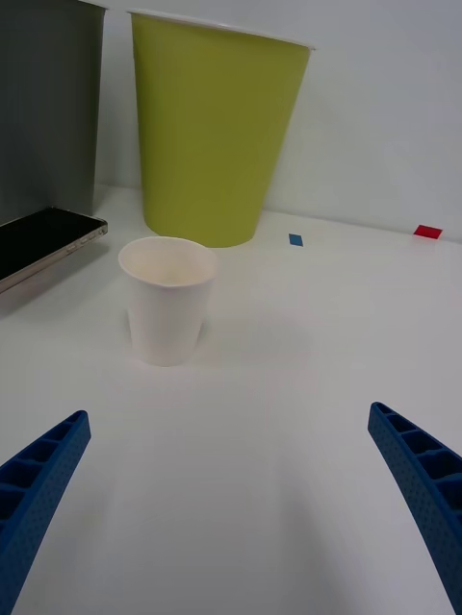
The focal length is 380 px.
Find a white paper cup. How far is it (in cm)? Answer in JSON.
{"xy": [168, 291], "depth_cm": 24.7}
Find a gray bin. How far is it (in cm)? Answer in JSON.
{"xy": [50, 67], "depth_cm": 34.7}
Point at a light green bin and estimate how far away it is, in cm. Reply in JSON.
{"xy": [212, 122], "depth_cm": 38.4}
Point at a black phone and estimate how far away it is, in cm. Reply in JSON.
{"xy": [26, 246], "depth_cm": 34.1}
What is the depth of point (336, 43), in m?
0.490
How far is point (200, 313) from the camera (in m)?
0.283
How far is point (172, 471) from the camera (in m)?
0.228
